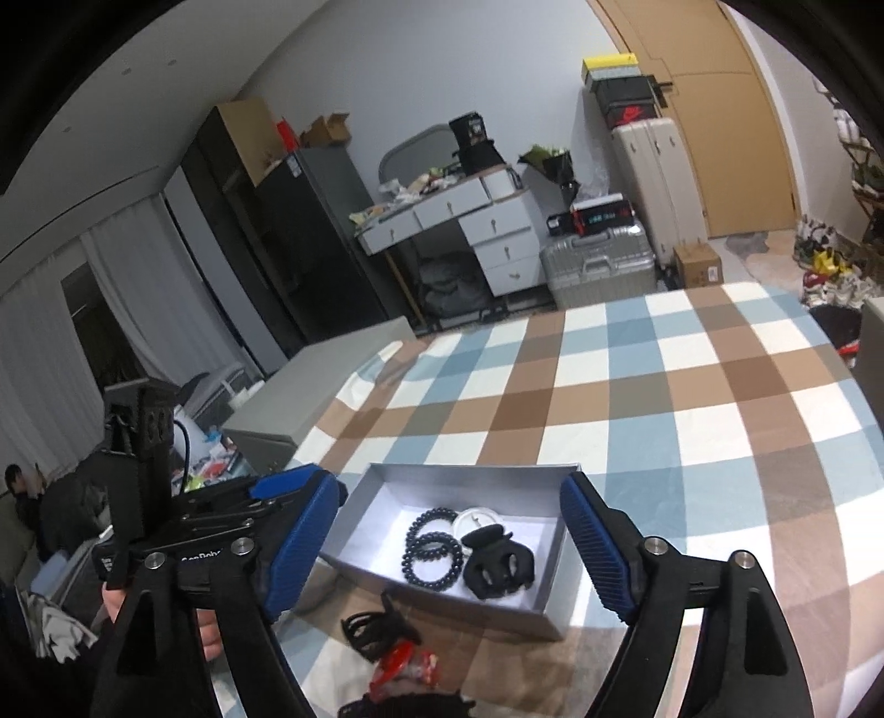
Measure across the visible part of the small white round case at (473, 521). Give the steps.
Physical span ≈ 3.8 cm
Edge pixels: (451, 531), (495, 512)
Span in the image = sqrt((495 - 451)^2 + (531 - 512)^2) = 48 px
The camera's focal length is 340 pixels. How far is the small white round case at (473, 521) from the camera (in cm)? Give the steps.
Distance = focal length * physical span / span in the image = 340 * 3.8 / 48 = 26.9 cm
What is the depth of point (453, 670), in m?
0.164
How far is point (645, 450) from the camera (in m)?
0.245
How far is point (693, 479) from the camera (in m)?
0.199
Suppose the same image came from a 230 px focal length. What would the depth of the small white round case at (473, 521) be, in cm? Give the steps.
Distance = focal length * physical span / span in the image = 230 * 3.8 / 48 = 18.2 cm
